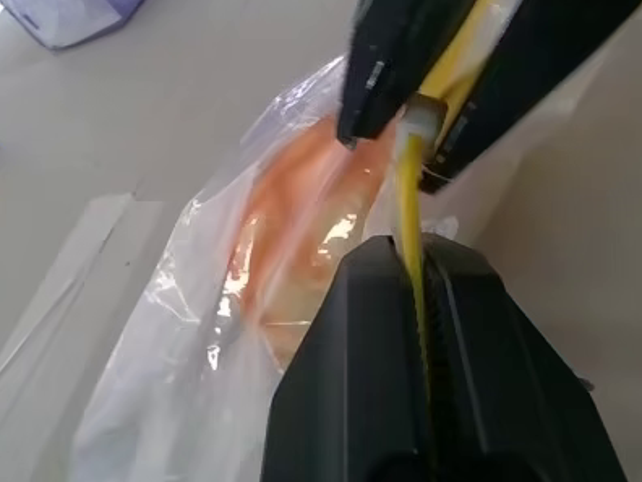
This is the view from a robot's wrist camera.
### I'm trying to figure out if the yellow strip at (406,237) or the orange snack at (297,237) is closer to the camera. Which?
yellow strip

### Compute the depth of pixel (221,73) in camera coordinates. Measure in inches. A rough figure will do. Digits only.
14

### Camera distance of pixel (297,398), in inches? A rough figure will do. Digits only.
3

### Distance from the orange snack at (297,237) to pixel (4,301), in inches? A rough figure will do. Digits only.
8

